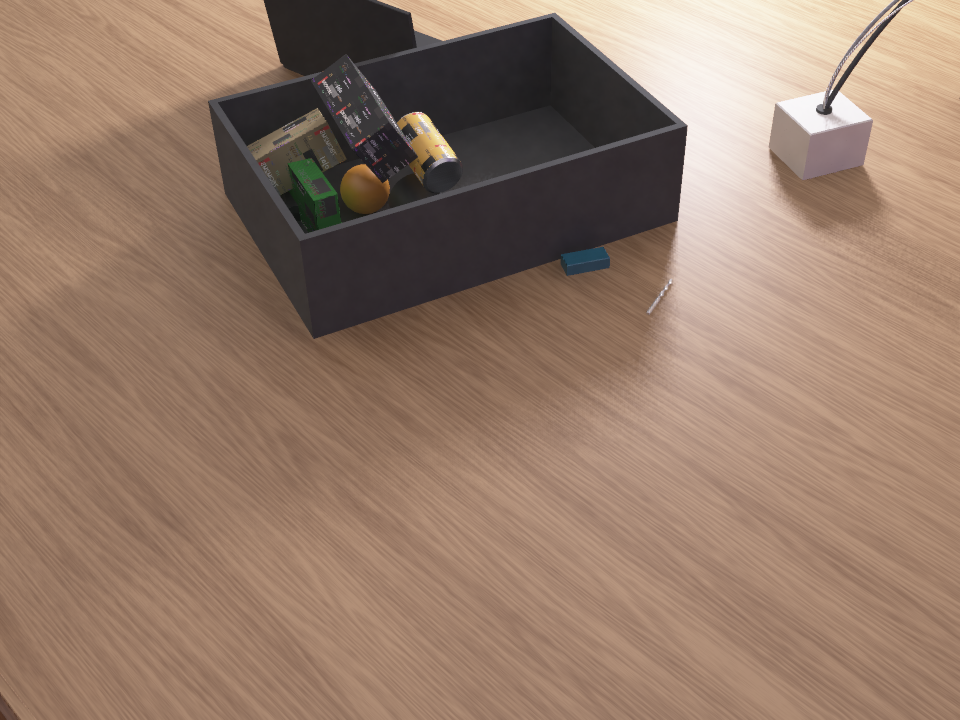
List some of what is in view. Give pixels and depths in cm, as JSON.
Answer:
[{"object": "block", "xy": [585, 261], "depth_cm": 185.9}]

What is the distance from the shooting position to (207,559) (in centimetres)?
148.5

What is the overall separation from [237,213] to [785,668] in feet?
3.625

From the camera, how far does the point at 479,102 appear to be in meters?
2.145

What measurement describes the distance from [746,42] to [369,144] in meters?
0.911

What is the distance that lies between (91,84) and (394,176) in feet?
2.131

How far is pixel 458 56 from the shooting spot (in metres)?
2.069

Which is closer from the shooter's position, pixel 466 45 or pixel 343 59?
pixel 343 59

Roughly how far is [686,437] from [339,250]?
20.43 inches

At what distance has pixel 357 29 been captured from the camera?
6.948 feet

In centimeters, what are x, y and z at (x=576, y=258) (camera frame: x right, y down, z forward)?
(14.2, -14.9, 186.4)

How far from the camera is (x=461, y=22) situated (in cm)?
245.7

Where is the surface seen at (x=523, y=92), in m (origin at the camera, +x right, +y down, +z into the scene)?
(0.074, -0.458, 2.174)

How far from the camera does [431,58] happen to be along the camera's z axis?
204.8cm

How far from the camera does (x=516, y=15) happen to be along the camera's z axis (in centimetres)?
247.4

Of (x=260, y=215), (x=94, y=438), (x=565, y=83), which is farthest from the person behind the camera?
(x=565, y=83)

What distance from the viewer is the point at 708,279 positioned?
1854 mm

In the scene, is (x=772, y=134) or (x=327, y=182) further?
(x=772, y=134)
